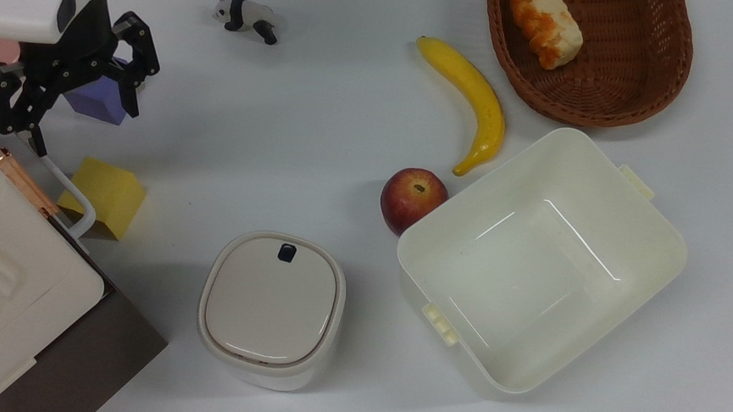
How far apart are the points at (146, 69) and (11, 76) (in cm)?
12.2
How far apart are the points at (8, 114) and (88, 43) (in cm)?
9.7
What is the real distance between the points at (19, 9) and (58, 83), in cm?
12.4
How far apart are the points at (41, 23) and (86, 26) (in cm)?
7.8
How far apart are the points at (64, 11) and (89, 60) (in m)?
0.112
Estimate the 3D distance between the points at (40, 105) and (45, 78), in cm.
2.5
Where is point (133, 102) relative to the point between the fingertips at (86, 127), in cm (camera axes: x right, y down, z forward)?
4.4, -2.5, 0.5
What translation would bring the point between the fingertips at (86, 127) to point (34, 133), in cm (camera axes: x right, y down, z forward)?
-2.6, 0.8, -5.2
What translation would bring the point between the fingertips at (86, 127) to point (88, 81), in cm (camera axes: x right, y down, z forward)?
2.1, -3.8, -4.9
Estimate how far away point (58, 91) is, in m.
0.648
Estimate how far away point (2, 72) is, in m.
0.614
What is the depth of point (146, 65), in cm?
70.4
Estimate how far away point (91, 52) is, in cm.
61.9
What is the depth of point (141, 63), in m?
0.712
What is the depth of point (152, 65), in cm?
71.0
